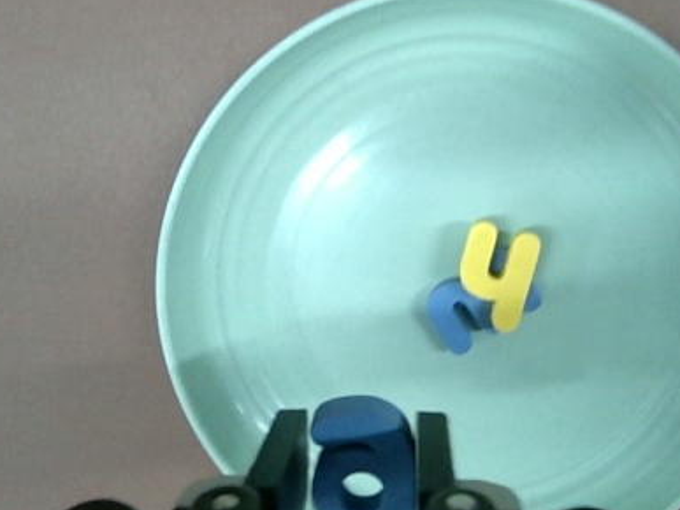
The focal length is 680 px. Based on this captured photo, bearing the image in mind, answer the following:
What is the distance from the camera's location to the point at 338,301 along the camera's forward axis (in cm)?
24.2

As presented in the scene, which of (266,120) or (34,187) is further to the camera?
(34,187)

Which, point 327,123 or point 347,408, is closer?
point 347,408

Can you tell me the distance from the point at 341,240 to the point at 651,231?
0.105 m

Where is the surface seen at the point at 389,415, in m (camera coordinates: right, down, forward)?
(0.011, 0.034, 0.148)

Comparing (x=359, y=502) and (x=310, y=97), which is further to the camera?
(x=310, y=97)

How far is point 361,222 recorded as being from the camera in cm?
23.5

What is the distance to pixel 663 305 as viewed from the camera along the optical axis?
0.224 meters

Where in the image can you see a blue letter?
(455, 310)

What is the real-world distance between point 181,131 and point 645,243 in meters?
0.164

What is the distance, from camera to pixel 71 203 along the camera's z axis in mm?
252

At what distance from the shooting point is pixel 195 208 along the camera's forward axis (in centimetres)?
22.5

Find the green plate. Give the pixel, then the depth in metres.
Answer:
(626, 136), 0.213 metres

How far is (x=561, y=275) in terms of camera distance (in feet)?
0.753

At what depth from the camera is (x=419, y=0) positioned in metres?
0.201

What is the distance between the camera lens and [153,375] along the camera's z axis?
0.263 m

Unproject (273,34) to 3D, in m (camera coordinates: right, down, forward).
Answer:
(-0.023, -0.075, 0.231)

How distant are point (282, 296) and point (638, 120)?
13.4 cm

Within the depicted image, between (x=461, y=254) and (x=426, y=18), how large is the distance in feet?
0.260
